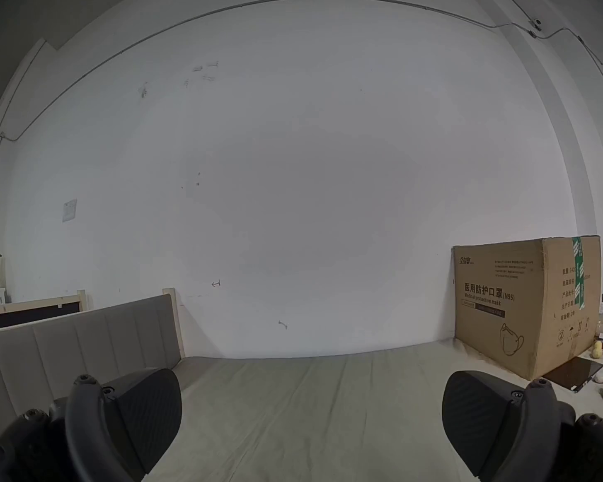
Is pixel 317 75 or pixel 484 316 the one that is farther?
pixel 317 75

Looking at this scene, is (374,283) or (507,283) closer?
(507,283)

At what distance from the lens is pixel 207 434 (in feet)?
1.557

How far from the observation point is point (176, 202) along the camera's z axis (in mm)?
1200

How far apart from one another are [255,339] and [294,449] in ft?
2.370

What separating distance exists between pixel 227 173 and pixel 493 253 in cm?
131.7

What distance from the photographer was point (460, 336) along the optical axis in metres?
0.982

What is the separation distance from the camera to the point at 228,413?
1.938 feet

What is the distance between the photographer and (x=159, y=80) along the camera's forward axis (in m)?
1.291

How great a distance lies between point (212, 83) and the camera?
125.8 centimetres

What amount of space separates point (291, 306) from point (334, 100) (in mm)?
1146

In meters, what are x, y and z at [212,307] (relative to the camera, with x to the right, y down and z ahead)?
(-0.469, 0.339, 1.145)

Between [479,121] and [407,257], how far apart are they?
41.97 inches

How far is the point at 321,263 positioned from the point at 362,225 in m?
0.271

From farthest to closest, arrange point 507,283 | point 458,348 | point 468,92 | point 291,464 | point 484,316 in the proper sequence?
point 468,92
point 458,348
point 484,316
point 507,283
point 291,464

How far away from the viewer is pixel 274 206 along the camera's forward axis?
1.163 meters

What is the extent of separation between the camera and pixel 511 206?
106.1 cm

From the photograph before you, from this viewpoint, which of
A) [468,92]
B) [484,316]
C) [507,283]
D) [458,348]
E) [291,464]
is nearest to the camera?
[291,464]

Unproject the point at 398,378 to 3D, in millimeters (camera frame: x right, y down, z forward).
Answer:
(362, 513, 734)

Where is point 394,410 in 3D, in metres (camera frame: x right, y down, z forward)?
(0.271, 0.499, 0.537)

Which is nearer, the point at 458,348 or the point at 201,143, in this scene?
the point at 458,348

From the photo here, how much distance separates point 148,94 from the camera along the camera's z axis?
1.283m

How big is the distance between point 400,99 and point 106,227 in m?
2.008
